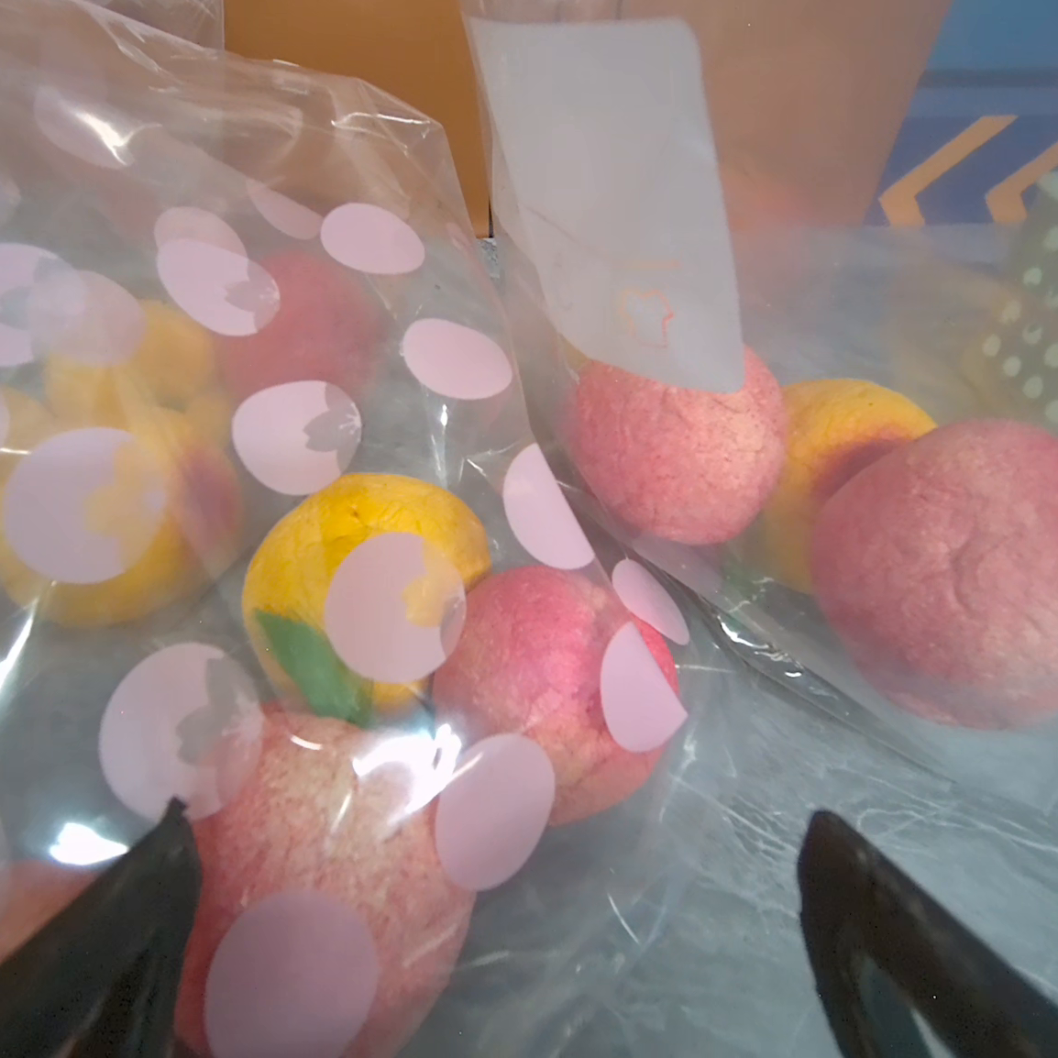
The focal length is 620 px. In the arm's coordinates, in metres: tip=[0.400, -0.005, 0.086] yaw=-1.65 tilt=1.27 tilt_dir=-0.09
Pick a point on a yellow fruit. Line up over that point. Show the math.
Yellow fruit: at (367, 505)
Going straight down, the gripper lands at: (502, 890)
Gap right in the image ≈ -0.027 m
Gap up in the image ≈ 0.053 m
Image right, in the arm's axes = (cos(yaw), sin(yaw)) = (cos(-1.65), sin(-1.65)) = (-0.079, -0.997)
Image up, in the arm's axes = (-sin(yaw), cos(yaw)) = (0.997, -0.079)
Move = gap right * image right + gap up * image up = -0.027 * (-0.079, -0.997) + 0.053 * (0.997, -0.079) = (0.055, 0.023) m
New position = tip + move = (0.400, -0.005) + (0.055, 0.023) = (0.455, 0.018) m
Length of the move = sqrt(0.055^2 + 0.023^2) = 0.060 m
Already lined up (within 0.02 m)? 0.060 >= 0.02, so no
